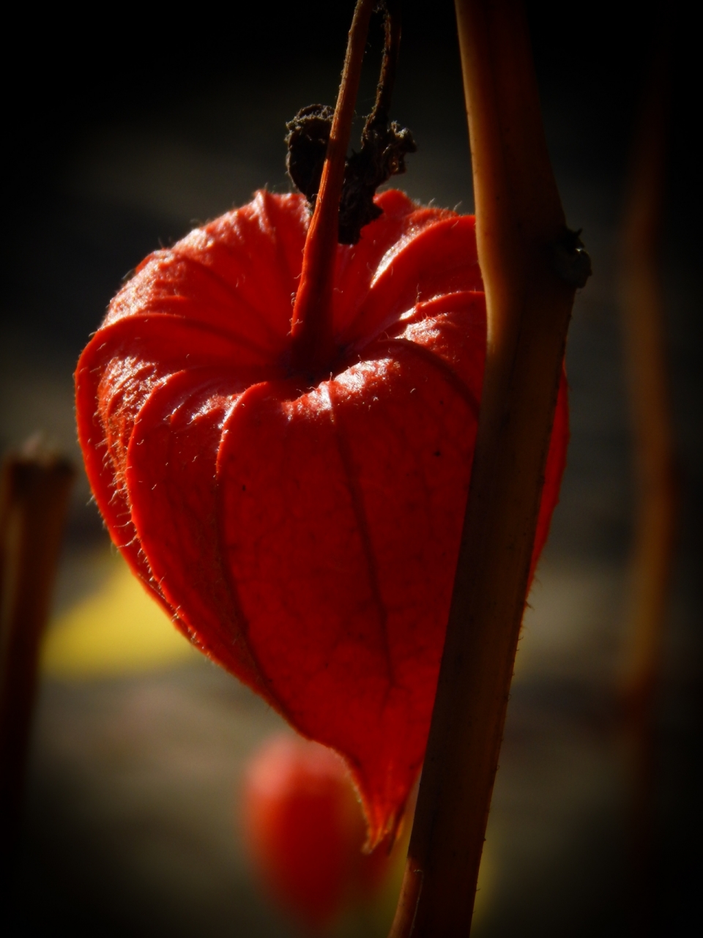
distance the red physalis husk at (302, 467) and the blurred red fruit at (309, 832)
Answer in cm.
13.6
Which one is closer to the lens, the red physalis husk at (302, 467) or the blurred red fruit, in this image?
red physalis husk
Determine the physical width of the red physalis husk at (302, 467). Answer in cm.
4.0
